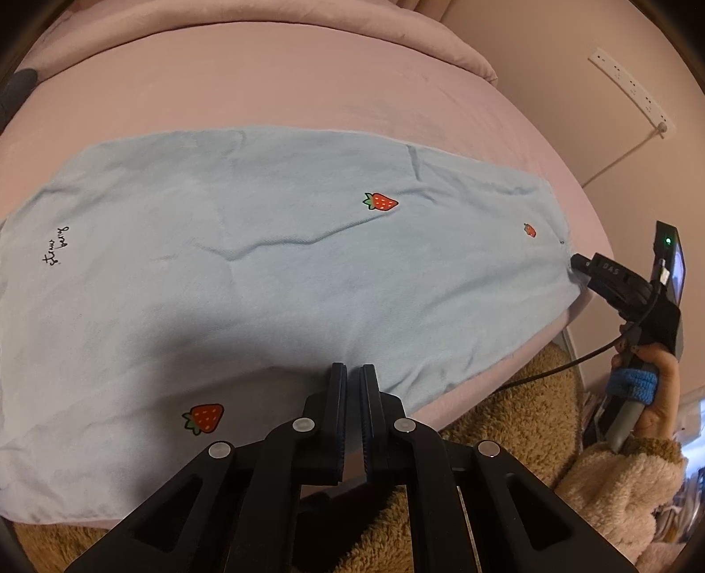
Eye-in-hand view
- Find out if pixel (231, 166) is farther than 20 centimeters from the camera
= no
- Depth estimate for pixel (470, 104), please. (in centimeters) Roughly is fine. Leave out the unit.
= 36
- Estimate the distance that separates pixel (504, 316) and the pink bed at (265, 87). (in centimeters) Roughly is fine. Leave out the unit. Don't guess: give "n/a" if it isn't shown.
= 27
